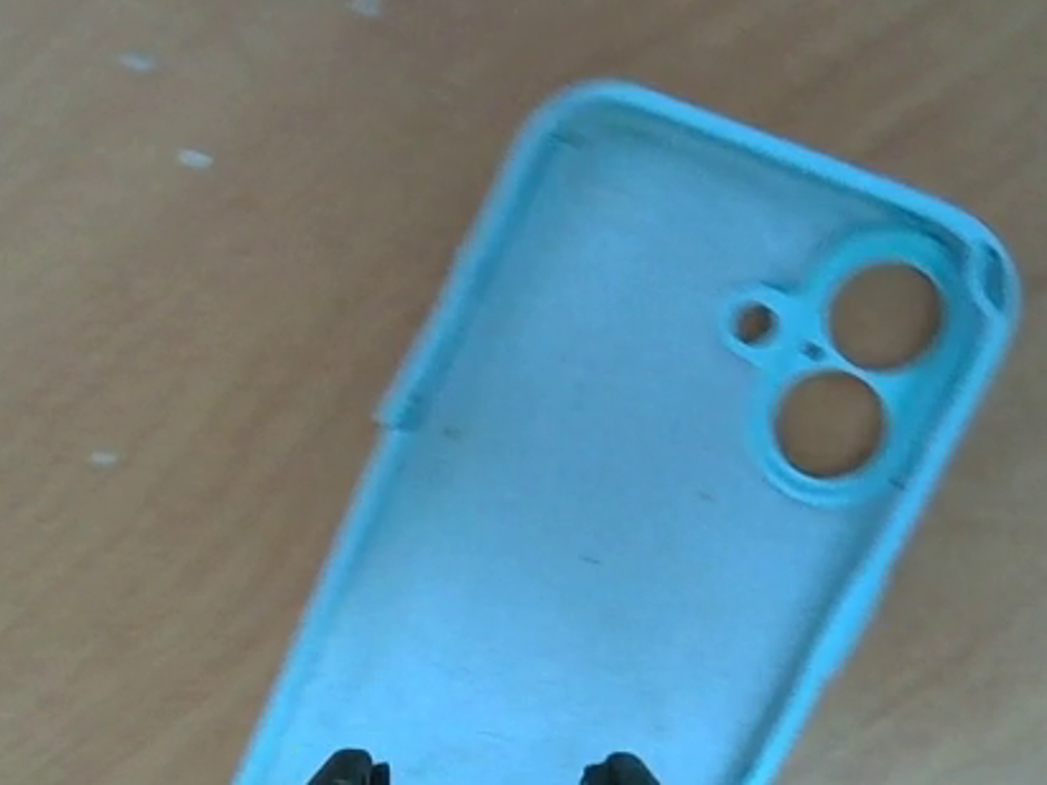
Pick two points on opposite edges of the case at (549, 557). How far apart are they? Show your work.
Real size ~ 8.2 cm
Endpoints: (368, 464), (818, 696)
Size in the image = sqrt((818 - 368)**2 + (696 - 464)**2) = 506 px
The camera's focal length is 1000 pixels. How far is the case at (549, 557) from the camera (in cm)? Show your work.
Distance = focal length * real size / size in the image = 1000 * 8.2 / 506 = 16.2 cm
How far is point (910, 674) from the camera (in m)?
0.15
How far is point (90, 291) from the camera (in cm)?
19.2
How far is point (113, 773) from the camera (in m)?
0.19
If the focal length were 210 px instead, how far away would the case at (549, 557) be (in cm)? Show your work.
Distance = focal length * real size / size in the image = 210 * 8.2 / 506 = 3.4 cm
